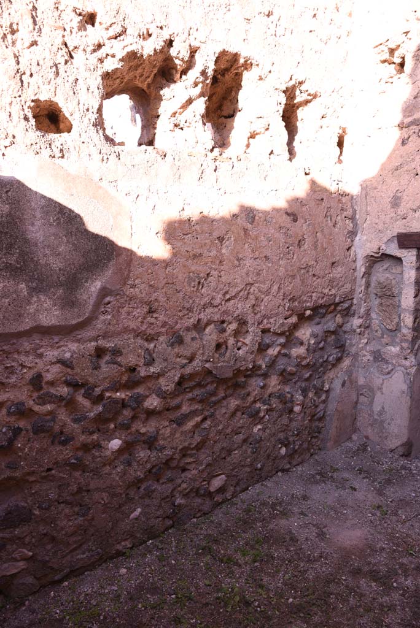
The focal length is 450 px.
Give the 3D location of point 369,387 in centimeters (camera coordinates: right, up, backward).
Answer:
(119, -55, -334)

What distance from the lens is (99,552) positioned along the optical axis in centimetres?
230

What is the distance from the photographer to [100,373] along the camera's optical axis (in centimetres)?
218

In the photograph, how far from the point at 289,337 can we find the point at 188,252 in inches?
39.2

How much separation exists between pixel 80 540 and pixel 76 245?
1.46 metres

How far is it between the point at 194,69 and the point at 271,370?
1.83m

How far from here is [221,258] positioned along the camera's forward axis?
99.7 inches

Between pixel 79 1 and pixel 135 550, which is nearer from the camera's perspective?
pixel 79 1

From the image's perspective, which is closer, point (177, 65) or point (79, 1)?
point (79, 1)

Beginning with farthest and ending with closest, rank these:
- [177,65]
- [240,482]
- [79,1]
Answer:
[240,482] > [177,65] > [79,1]

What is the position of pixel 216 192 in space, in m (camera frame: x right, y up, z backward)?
(0.04, 0.68, -2.51)

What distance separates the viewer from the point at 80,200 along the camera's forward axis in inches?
80.8

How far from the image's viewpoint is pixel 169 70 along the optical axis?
7.88 feet

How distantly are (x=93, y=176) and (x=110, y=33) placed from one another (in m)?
0.67

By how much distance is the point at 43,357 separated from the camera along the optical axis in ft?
6.68

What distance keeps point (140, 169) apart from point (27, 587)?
2076mm

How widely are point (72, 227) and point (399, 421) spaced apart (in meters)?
2.58

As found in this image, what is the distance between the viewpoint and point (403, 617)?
2.05 m

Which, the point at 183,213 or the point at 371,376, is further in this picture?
the point at 371,376

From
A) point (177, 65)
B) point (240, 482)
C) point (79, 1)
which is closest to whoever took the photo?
point (79, 1)

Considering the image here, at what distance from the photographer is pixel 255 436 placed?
2.87 meters

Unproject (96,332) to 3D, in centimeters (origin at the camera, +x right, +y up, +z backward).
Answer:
(-55, -9, -216)

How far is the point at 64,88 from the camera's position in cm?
201
